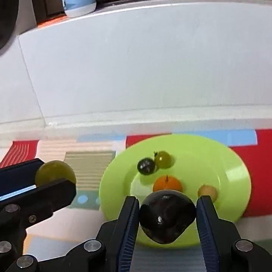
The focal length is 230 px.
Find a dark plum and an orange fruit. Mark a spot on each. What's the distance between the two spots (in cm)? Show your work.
Dark plum: pixel (167, 216), depth ≈ 10.6 cm
Orange fruit: pixel (167, 183), depth ≈ 29.4 cm
Difference across the image ≈ 1.8 cm
Depth difference = 29.4 - 10.6 = 18.8 cm
Distance = sqrt(difference across the image^2 + depth difference^2) = sqrt(1.8^2 + 18.8^2) = 18.9 cm
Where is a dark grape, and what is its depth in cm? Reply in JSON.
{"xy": [146, 164], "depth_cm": 34.4}
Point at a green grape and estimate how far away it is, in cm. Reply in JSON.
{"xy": [164, 158], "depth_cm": 35.3}
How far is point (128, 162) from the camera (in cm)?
36.8
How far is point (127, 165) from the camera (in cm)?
36.2
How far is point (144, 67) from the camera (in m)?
0.367
